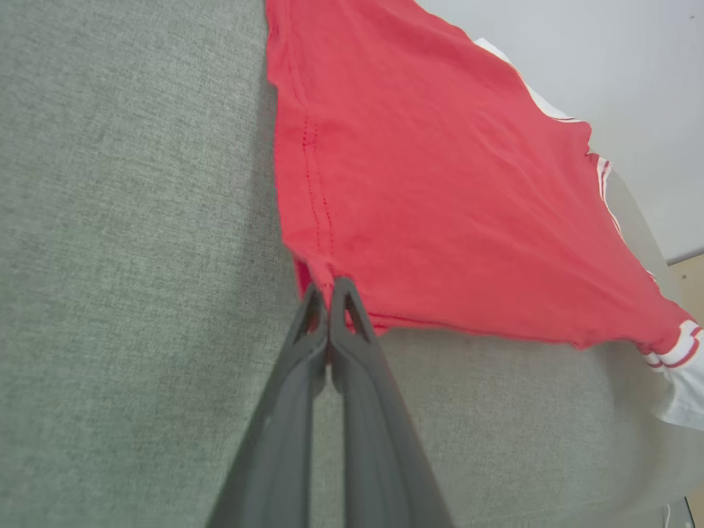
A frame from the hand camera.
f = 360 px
**The red shirt at (442, 184): how much farther than the spot at (88, 476)? Answer in inches.**
Around 5 inches

**Does the spot at (480, 434) sit beyond the 4 inches mark from the camera?**
Yes

**Report the depth value at the spot at (644, 340). Answer in inches.**
Around 11 inches

**How far does the camera sit from the spot at (44, 443)? Answer in inches.**
Around 4 inches

**If I'm looking through this camera, how far away is the spot at (232, 367)? Answer in inches.**
Around 5 inches

**The spot at (409, 70): less than 5.6 inches from camera?**
No

